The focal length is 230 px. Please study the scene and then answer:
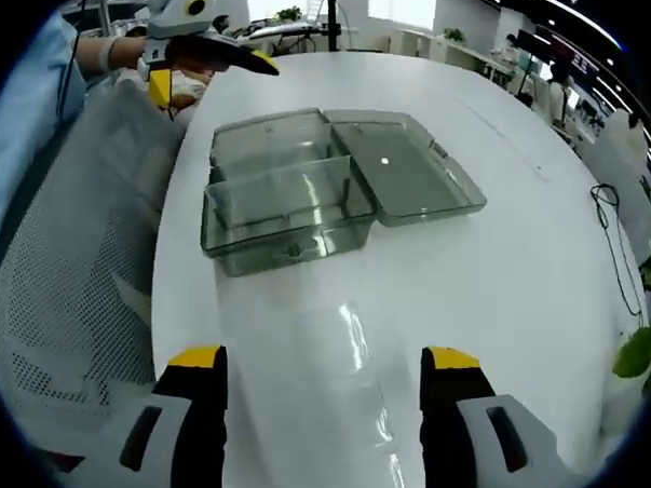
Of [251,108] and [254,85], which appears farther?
[254,85]

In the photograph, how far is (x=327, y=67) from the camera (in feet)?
1.52

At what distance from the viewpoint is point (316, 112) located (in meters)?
0.22

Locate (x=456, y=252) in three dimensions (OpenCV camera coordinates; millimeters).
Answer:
(115, 7, 178)

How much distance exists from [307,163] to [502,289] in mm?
198

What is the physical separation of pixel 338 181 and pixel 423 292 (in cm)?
11.0

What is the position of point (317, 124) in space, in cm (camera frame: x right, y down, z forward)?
(-0.8, -13.0, 22.5)

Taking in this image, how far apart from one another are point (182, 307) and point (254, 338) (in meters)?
0.07

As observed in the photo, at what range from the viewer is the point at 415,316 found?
15.0cm

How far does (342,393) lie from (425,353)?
0.07m

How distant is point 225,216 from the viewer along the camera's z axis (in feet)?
0.57

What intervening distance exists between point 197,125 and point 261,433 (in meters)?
0.42

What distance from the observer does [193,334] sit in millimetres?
140

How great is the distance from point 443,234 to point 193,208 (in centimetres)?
24.3

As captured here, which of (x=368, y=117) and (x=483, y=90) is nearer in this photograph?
(x=368, y=117)

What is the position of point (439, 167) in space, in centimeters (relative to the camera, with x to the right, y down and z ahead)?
(11.6, -7.7, 20.1)

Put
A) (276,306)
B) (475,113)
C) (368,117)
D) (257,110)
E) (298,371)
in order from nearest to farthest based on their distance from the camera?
(298,371) < (276,306) < (368,117) < (257,110) < (475,113)

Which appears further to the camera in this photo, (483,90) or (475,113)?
(483,90)

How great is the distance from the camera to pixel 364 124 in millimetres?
235

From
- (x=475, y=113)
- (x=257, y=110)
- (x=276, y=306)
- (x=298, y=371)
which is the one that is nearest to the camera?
(x=298, y=371)

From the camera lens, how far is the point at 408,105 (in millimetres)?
334

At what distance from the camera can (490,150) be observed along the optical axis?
276 millimetres

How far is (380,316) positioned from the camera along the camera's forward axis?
0.15m
